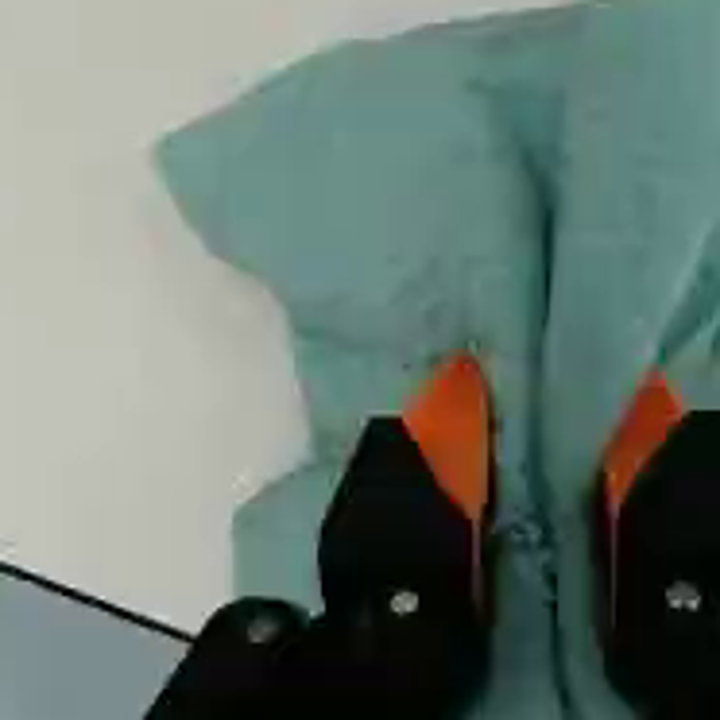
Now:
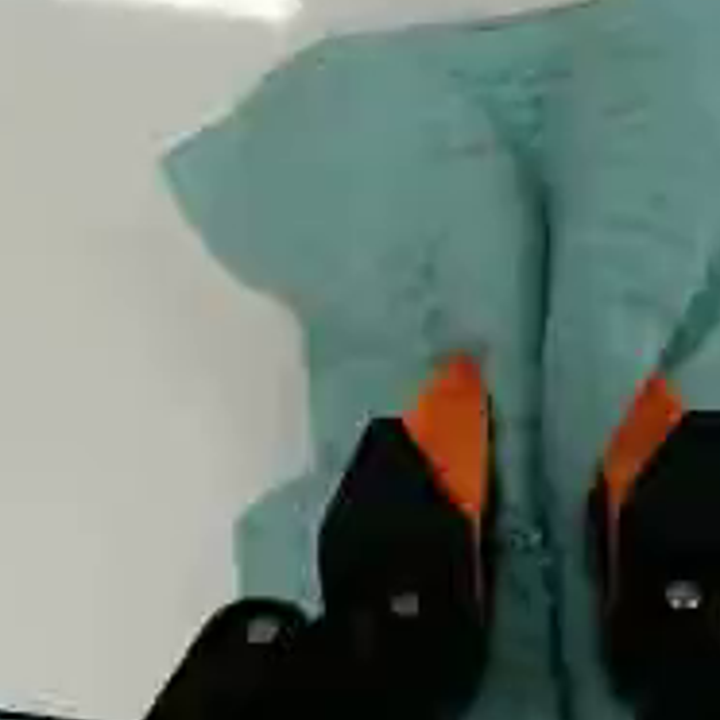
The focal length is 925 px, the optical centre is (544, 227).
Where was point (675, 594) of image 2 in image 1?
on the gripper
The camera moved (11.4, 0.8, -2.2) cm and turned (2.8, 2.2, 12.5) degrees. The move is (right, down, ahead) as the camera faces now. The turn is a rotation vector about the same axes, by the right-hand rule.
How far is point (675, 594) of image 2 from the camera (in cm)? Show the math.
Match in image 1: it moves with the camera, so can't triangulate
Estimated depth ≈ 12.8 cm
